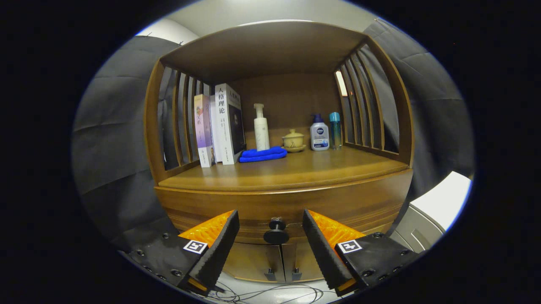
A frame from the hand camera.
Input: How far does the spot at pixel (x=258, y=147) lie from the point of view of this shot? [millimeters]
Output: Approximately 438 mm.
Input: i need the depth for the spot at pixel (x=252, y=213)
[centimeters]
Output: About 19 cm.
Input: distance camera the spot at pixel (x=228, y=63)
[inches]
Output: Roughly 13 in from the viewpoint.
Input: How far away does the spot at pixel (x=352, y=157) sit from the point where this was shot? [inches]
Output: Roughly 12 in from the viewpoint.
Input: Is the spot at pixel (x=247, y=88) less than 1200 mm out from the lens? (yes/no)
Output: yes
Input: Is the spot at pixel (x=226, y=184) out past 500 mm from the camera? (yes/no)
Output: no
